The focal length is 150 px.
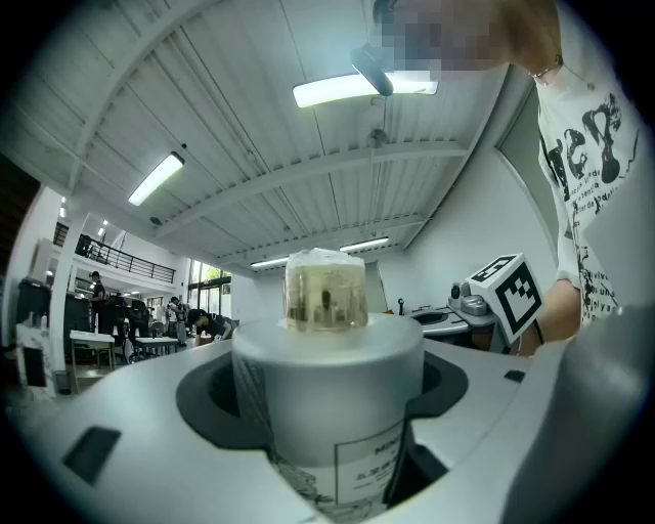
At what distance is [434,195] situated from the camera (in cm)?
263.4

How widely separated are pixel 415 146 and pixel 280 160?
1.812m

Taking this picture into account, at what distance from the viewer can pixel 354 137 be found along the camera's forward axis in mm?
1590

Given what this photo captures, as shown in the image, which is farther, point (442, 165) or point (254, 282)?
point (254, 282)

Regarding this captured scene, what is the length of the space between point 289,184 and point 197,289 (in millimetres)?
6016

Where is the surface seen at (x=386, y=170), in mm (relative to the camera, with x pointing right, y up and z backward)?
(892, 1348, -2079)

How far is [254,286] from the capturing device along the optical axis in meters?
5.773

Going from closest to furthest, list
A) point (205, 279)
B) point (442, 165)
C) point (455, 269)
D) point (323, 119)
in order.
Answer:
point (323, 119) < point (442, 165) < point (455, 269) < point (205, 279)

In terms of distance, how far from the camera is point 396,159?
1796 millimetres

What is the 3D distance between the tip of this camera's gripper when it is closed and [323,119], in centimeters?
201.7

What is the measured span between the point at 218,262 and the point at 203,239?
121.8 centimetres

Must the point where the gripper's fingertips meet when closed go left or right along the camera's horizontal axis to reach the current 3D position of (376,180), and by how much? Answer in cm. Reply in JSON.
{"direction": "right", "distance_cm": 77.0}

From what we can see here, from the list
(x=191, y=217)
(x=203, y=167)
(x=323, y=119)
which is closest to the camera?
(x=323, y=119)

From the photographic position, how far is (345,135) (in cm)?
156.5

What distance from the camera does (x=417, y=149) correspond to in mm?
1659

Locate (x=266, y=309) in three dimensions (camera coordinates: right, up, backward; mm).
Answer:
(-2287, -1897, -5498)

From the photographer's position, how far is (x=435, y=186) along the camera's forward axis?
240.2 centimetres

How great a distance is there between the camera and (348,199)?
8.567ft

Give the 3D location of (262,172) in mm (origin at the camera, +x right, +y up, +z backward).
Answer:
(-895, 1207, -1897)

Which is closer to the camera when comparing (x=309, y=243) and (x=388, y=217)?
(x=388, y=217)

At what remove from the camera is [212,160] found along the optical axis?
59.86 inches

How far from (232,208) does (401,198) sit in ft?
10.165

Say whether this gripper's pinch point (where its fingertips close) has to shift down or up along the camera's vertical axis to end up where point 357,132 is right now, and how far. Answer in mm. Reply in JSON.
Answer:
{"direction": "up", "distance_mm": 1566}

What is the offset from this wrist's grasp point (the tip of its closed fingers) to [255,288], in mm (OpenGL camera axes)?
(-2833, -1076, -5630)

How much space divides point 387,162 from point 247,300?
6.178 meters

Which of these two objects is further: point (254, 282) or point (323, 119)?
point (254, 282)

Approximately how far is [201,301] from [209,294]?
0.487 metres
